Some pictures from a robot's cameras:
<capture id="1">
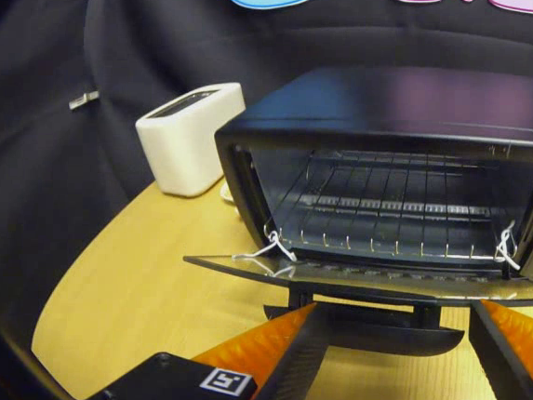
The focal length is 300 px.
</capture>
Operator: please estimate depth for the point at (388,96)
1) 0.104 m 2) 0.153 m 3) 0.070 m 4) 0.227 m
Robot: 4)
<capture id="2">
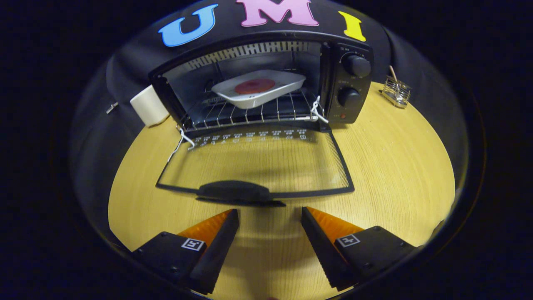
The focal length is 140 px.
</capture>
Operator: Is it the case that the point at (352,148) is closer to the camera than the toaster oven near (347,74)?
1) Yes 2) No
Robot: 2)
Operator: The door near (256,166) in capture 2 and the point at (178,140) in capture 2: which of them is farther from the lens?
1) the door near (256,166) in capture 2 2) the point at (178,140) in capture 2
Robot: 2)
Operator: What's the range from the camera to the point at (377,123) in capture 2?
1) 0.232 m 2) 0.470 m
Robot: 1)
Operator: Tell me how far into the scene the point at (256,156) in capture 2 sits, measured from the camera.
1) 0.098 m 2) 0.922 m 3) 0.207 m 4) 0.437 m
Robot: 3)
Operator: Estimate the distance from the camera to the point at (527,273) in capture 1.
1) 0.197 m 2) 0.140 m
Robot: 1)
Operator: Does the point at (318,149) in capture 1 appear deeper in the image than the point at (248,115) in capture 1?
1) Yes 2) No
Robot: 2)
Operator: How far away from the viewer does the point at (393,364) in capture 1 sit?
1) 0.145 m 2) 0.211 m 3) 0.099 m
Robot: 2)
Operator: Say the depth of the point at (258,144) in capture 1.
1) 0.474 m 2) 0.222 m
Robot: 2)
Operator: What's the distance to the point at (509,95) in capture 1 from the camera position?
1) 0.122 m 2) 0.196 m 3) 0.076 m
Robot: 2)
